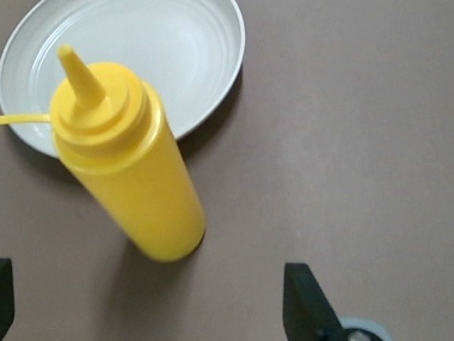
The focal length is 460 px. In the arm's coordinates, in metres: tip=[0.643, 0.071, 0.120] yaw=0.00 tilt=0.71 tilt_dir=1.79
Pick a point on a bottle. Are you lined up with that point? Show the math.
Bottle: at (112, 136)
Where the gripper would land if lowered straight down: (204, 321)
Error right in the picture ≈ -0.013 m
Error up in the picture ≈ 0.048 m
Picture right, in the arm's axes = (cos(yaw), sin(yaw)) = (cos(0.00), sin(0.00)) = (1.000, 0.000)
Picture up, in the arm's axes = (-sin(yaw), cos(yaw)) = (0.000, 1.000)
Move = error right × picture right + error up × picture up = -0.013 × (1.000, 0.000) + 0.048 × (0.000, 1.000) = (-0.013, 0.048) m
Goal = tip + move = (0.643, 0.071) + (-0.013, 0.048) = (0.630, 0.119) m
Distance to move = √((-0.013)² + 0.048²) = 0.050 m
Lined up (within 0.02 m)? 0.050 ≥ 0.02, so no
